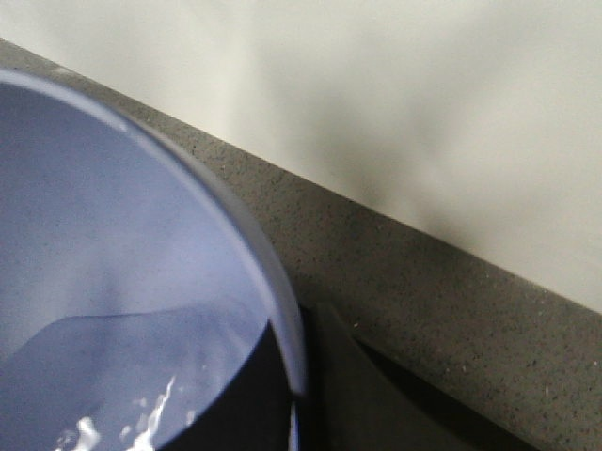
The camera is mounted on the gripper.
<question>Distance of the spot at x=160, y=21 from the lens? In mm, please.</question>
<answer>388 mm.</answer>
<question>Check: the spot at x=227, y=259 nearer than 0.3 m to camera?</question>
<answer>Yes.</answer>
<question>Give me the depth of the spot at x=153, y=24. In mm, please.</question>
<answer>399 mm.</answer>
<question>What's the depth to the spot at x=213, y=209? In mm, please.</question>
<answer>114 mm.</answer>
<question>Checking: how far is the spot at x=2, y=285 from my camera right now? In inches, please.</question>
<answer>5.9 in.</answer>
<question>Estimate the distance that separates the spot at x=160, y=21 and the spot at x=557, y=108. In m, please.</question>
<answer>0.309 m.</answer>
